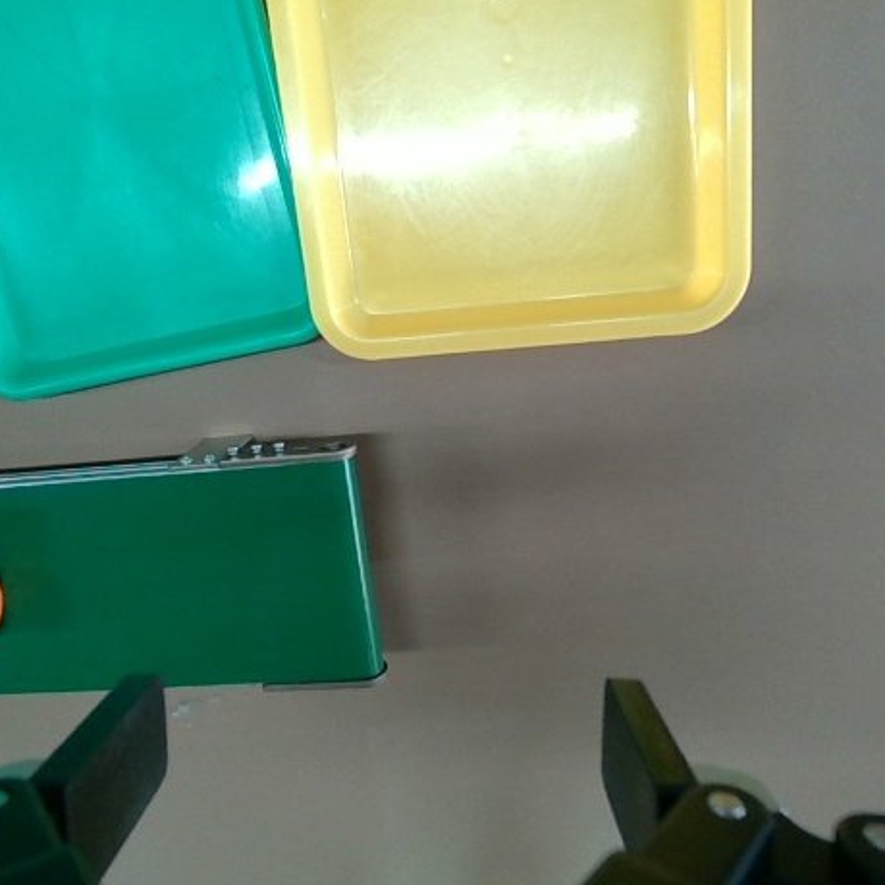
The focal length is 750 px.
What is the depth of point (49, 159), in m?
0.478
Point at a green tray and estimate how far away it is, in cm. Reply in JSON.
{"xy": [80, 112], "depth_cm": 46.9}
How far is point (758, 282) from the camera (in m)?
0.461
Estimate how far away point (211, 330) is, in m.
0.495
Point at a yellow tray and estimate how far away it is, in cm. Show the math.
Location: (521, 132)
Edge pixels: (292, 159), (749, 159)
Apparent size = 749 - 292 = 457 px
True size: about 26.4 cm
Distance from the camera = focal length * true size / apparent size = 750 * 26.4 / 457 = 43.3 cm
